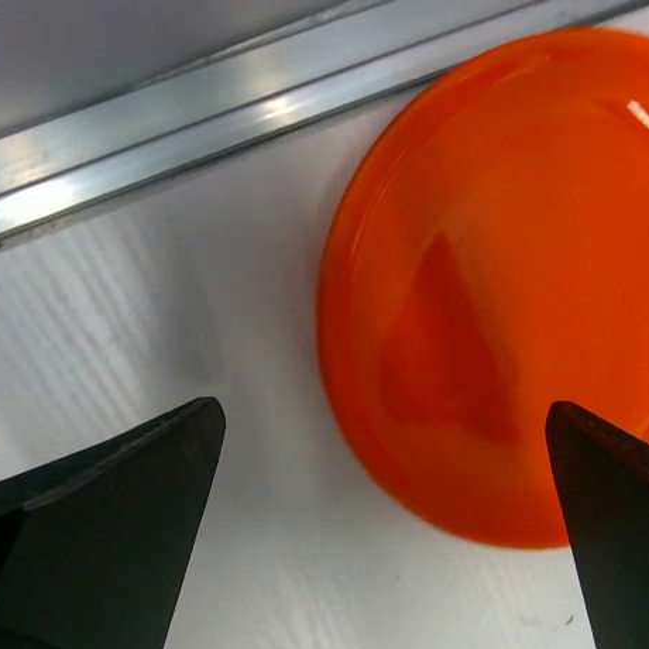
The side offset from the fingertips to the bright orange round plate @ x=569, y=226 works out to 2.1in right.
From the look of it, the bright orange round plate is 6.5in from the camera.
